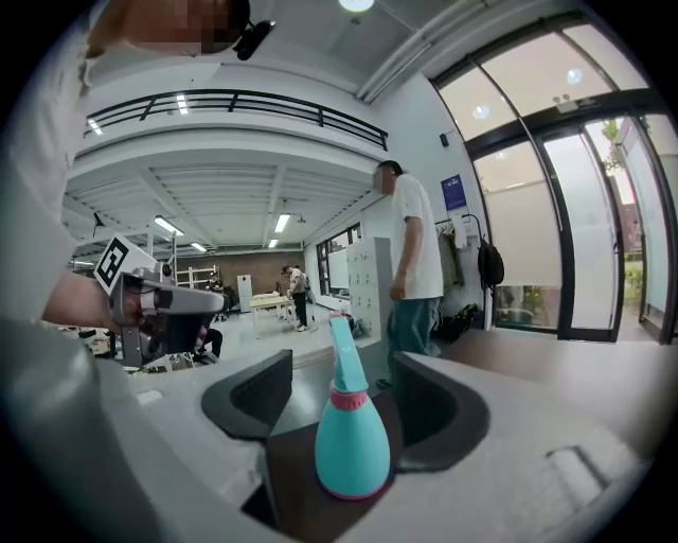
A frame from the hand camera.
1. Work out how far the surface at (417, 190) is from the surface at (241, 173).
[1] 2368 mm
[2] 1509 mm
[1] 2368 mm
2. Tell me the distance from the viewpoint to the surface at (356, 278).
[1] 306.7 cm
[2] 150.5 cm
[1] 306.7 cm
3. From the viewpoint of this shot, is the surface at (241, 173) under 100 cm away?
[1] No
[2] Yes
[1] No
